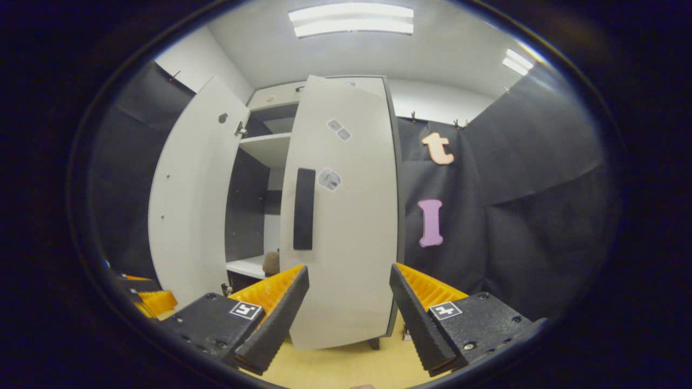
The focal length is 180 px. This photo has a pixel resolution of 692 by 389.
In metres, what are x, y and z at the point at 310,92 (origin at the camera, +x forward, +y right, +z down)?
(0.388, -0.101, -0.337)

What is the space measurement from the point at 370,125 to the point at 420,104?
1339 mm

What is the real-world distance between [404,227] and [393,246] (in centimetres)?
5.7

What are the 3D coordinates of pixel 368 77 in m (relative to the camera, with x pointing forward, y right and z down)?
(0.516, 0.086, -0.541)

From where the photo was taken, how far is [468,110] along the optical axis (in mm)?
1224

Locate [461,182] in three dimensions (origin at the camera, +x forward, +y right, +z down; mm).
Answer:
(902, 716, -112)

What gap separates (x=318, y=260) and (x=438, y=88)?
2.151 metres

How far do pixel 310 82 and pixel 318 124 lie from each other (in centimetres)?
19.6

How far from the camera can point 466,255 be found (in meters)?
0.799

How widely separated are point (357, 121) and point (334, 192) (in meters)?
0.223

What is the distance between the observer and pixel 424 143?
3.278ft

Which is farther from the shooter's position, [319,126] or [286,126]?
[286,126]

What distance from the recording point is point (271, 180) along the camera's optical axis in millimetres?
721

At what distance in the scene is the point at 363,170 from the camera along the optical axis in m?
0.386

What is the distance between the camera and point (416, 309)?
0.074 meters

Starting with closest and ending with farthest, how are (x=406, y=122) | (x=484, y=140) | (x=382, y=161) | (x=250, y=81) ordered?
(x=382, y=161)
(x=484, y=140)
(x=406, y=122)
(x=250, y=81)

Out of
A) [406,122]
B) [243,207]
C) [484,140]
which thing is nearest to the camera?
[243,207]

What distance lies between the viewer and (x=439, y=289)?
89mm

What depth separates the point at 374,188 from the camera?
15.09 inches

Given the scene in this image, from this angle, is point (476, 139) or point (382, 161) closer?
point (382, 161)

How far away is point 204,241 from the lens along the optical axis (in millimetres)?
332

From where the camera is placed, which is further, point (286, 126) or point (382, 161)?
point (286, 126)

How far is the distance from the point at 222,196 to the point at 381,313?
1.866 ft
